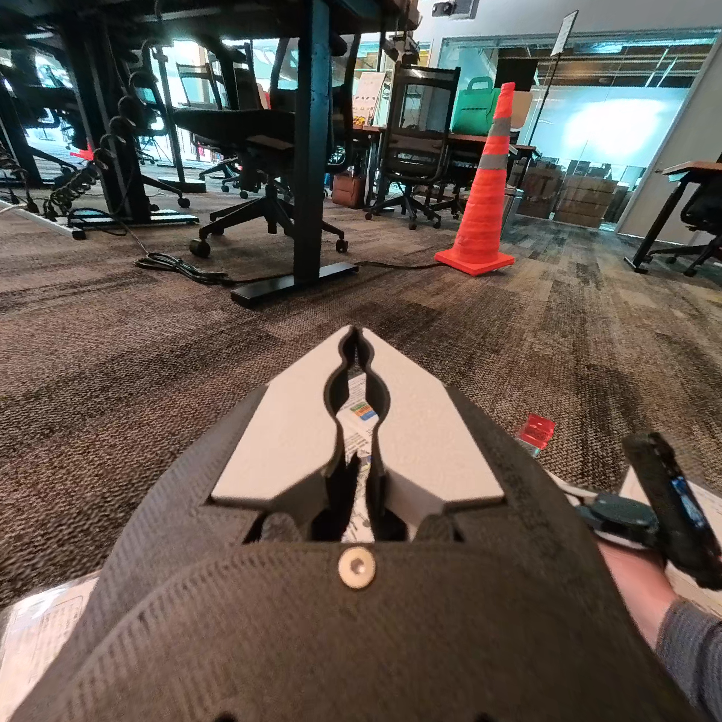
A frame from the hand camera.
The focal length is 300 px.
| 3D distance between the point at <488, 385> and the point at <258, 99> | 2438 mm. |
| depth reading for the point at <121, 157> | 1288 mm. |
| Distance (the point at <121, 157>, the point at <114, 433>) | 1449 mm. |
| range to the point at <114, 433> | 439 mm. |
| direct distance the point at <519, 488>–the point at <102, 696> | 74 mm. |
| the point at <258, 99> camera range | 2013 mm. |
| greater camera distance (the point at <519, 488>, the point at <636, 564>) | The point at <636, 564>. |
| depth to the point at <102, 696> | 38 mm. |
